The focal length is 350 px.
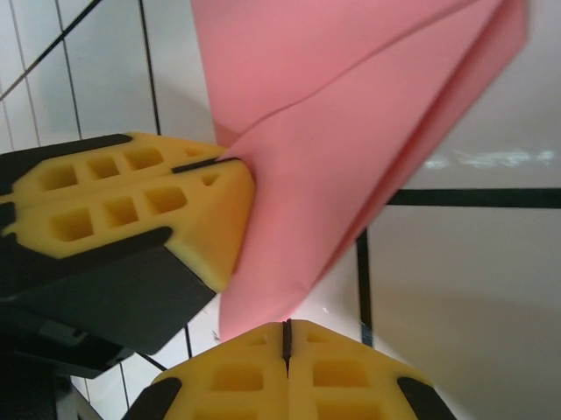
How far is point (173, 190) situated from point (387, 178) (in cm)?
5.8

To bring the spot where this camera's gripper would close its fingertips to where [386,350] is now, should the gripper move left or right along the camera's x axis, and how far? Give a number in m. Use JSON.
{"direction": "right", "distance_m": 0.027}

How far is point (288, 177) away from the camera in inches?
4.16

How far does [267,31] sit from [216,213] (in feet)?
0.19

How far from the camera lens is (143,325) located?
9.9cm

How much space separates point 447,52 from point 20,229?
0.342 ft

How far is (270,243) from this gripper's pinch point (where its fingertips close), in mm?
33

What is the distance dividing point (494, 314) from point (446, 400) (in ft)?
0.09

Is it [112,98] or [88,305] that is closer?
[88,305]

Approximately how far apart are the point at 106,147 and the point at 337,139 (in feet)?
0.23

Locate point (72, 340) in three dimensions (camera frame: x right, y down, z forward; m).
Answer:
(-0.059, 0.036, 0.097)

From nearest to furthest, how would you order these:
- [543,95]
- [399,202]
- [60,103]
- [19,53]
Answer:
[543,95] → [399,202] → [60,103] → [19,53]

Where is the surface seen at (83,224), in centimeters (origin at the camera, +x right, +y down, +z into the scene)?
(-5.2, 0.3, 9.0)

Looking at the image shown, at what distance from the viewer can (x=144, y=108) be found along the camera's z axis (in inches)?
6.32

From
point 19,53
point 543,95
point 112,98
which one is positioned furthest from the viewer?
point 19,53

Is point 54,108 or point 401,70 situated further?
point 54,108

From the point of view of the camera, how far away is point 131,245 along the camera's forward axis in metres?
0.08

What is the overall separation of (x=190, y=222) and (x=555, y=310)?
81 mm

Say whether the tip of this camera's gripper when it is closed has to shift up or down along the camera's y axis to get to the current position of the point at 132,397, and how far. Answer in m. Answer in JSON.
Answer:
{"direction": "down", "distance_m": 0.096}

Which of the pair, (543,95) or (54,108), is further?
(54,108)

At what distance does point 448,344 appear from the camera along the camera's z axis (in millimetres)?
82

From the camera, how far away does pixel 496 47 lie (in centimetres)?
6.6

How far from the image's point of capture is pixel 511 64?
0.07 meters

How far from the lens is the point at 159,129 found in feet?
0.51

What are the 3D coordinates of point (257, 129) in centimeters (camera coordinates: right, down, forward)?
(-0.7, -2.7, 11.1)

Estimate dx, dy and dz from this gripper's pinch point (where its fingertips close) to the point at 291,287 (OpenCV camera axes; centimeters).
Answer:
(0.2, -1.0, 1.9)

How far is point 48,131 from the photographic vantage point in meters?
0.27
